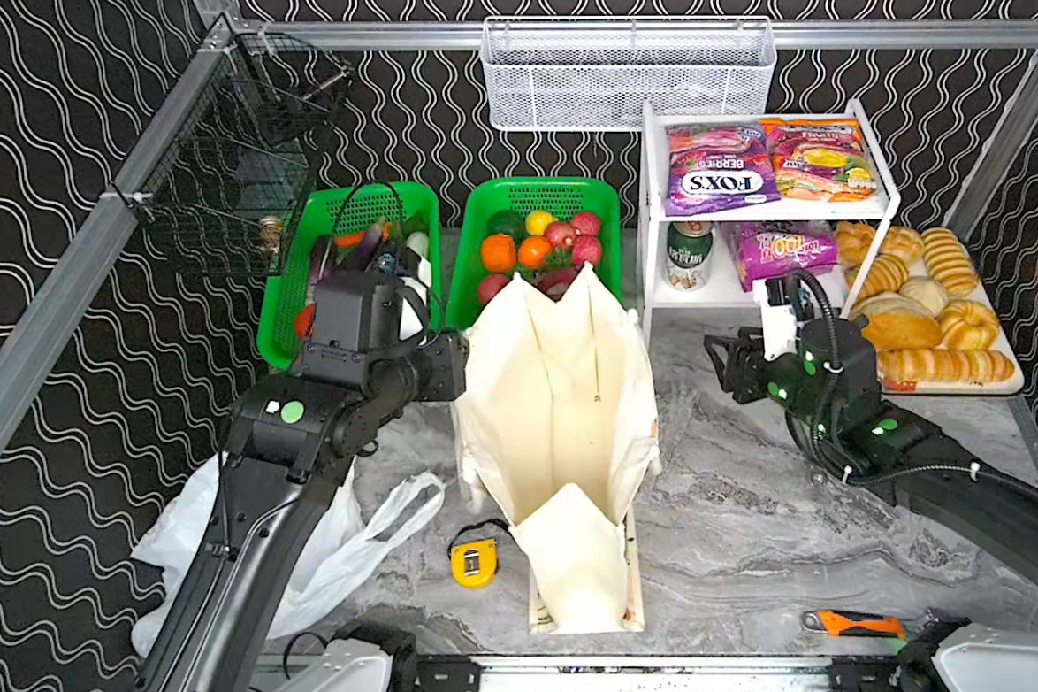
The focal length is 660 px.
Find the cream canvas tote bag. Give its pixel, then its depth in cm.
(553, 407), 98.9 cm
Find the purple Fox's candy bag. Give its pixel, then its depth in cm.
(706, 166), 79.4 cm
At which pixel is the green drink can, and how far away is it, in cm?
(688, 245), 86.3 cm
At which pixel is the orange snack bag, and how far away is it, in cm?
(828, 161), 79.6 cm
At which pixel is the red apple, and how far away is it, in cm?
(585, 248), 112.6 cm
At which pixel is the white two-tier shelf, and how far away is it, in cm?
(728, 205), 78.2 cm
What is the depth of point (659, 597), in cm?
83.4
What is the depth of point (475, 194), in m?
1.18
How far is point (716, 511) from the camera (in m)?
0.90
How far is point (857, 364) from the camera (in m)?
0.61
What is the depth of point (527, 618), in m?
0.82
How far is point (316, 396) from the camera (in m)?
0.46
